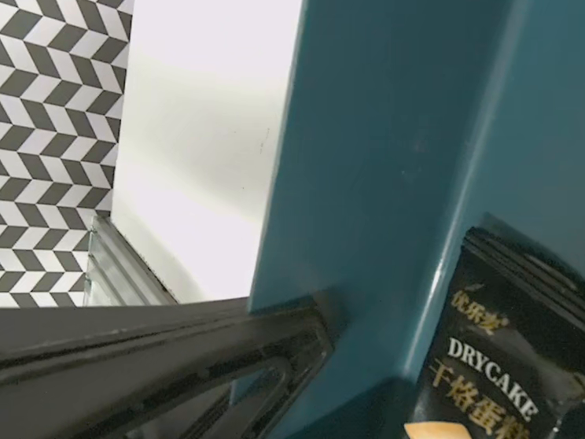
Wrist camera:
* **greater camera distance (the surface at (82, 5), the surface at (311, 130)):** the surface at (82, 5)
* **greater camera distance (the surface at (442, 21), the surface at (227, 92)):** the surface at (227, 92)
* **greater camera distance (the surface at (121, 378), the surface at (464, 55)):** the surface at (464, 55)
